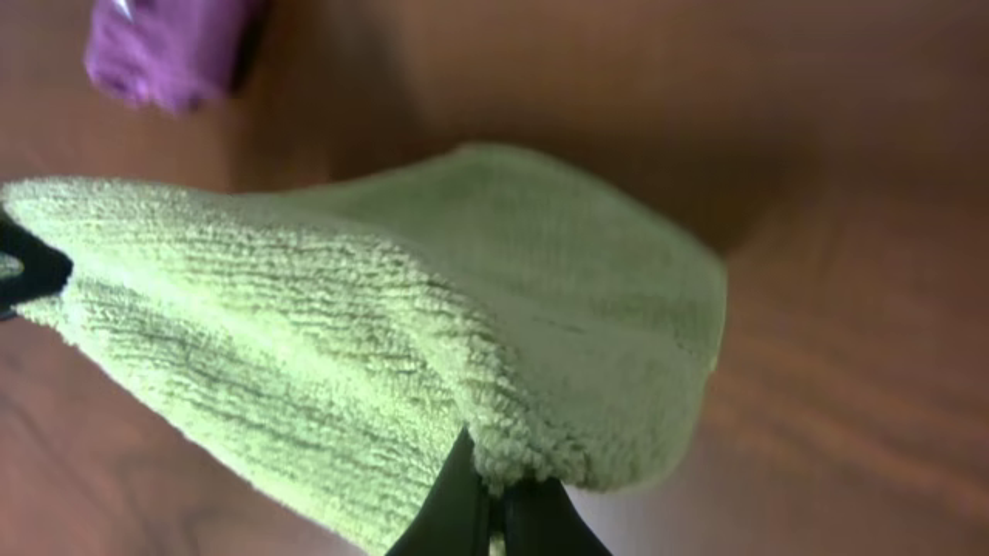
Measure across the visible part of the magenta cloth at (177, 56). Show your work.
Actual span ≈ 12.4 cm
Endpoints: (85, 56), (237, 56)
Span in the image = 237 − 85 = 152 px
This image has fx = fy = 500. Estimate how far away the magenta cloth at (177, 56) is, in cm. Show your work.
Depth = focal length × actual span / span in the image = 500 × 12.4 / 152 = 40.8 cm
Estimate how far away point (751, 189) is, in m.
0.249
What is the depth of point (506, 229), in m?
0.262
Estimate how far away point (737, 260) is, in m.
0.249
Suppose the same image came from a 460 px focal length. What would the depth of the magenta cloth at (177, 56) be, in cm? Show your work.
Depth = focal length × actual span / span in the image = 460 × 12.4 / 152 = 37.5 cm
